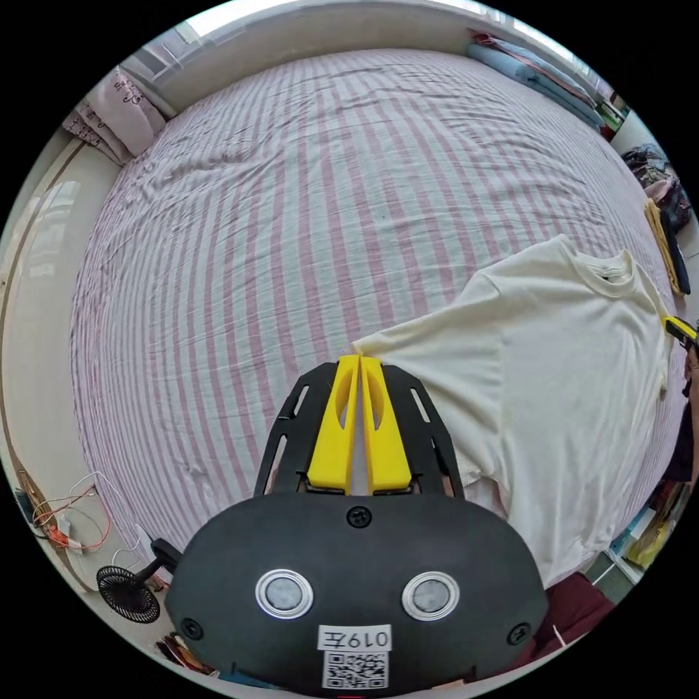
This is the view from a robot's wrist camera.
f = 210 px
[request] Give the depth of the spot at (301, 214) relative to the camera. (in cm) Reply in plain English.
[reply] The camera is separated from the spot at (301, 214) by 25 centimetres.
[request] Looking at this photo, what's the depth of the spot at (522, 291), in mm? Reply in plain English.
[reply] In camera coordinates, the spot at (522, 291) has a depth of 202 millimetres.
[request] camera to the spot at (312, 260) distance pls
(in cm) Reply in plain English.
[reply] Measured from the camera, the spot at (312, 260) is 24 centimetres away.
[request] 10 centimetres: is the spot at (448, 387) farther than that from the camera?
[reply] yes
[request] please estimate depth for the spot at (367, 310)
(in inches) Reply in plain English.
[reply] The depth of the spot at (367, 310) is 9 inches.
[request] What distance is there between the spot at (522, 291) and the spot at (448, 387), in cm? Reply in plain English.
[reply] In the real scene, the spot at (522, 291) and the spot at (448, 387) are separated by 16 centimetres, point to point.
